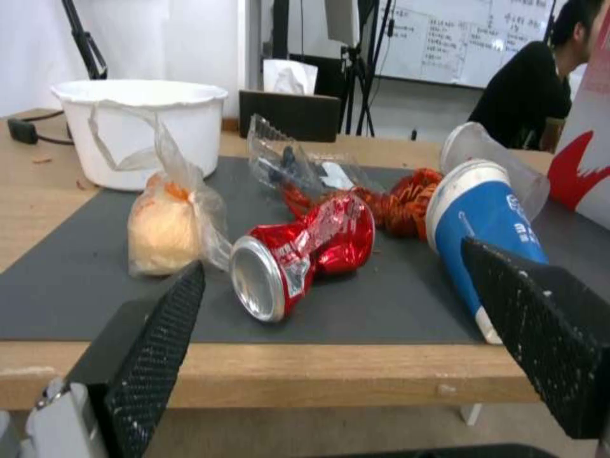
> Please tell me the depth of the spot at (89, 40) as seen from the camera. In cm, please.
60.1cm
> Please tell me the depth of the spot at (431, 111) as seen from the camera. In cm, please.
280.4cm
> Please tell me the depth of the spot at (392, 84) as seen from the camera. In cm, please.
269.6cm
